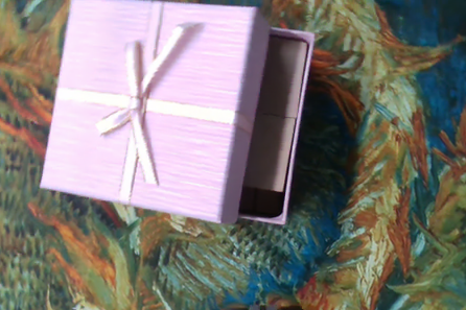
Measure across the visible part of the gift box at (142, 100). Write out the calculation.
Actual size ≈ 18.5 cm
Edge pixels: (58, 87), (298, 124)
Apparent size = √((298 − 58)² + (124 − 87)²) = 243 px
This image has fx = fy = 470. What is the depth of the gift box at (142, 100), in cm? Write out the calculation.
Distance = focal length × actual size ÷ apparent size = 470 × 18.5 ÷ 243 = 35.8 cm
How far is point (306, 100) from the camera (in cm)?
42.7
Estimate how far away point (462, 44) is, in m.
0.429
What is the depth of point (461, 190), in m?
0.430
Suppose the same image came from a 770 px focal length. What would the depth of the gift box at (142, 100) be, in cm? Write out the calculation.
Distance = focal length × actual size ÷ apparent size = 770 × 18.5 ÷ 243 = 58.6 cm
